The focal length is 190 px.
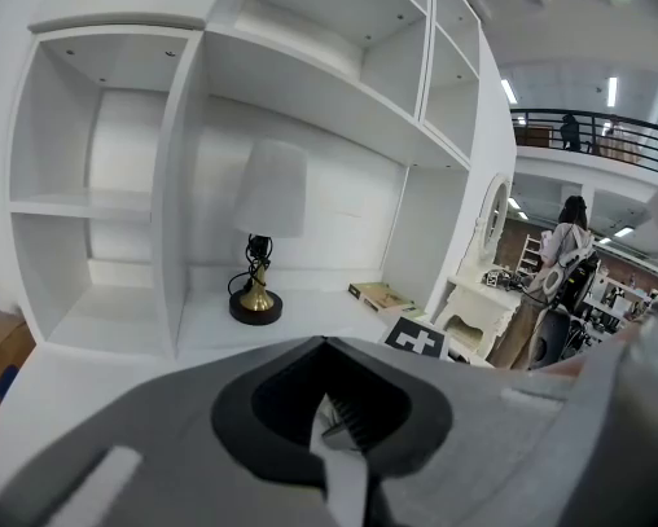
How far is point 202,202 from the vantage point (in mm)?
401

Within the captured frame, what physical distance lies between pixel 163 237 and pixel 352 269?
586mm

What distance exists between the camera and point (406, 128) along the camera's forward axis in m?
0.344

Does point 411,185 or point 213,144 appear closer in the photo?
point 213,144

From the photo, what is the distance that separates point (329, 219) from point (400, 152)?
0.302 meters

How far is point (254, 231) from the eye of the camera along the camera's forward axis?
324mm

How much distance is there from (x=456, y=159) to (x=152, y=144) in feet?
2.438

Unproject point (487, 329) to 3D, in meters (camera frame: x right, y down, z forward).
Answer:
(0.976, 0.430, 1.013)

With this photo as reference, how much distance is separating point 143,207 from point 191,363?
0.349 meters

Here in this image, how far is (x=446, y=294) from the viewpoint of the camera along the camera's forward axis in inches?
50.70

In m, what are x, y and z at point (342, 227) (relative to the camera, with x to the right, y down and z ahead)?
(0.045, -0.118, 0.629)

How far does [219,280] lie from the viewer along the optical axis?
0.475 m

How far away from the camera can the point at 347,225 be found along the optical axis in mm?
637

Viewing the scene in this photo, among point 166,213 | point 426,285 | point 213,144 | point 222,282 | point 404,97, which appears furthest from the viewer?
point 426,285

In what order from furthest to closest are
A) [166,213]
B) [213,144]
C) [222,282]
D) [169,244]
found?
[222,282]
[213,144]
[169,244]
[166,213]

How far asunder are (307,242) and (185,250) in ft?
1.094

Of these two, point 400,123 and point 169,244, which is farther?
point 400,123

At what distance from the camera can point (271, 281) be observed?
0.558 m

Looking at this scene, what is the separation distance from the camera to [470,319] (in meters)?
1.116

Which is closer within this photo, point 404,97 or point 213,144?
point 404,97

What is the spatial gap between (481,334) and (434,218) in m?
1.054

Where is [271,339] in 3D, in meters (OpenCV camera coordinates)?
(-0.119, 0.162, 0.391)

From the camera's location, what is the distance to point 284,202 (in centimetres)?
33.0
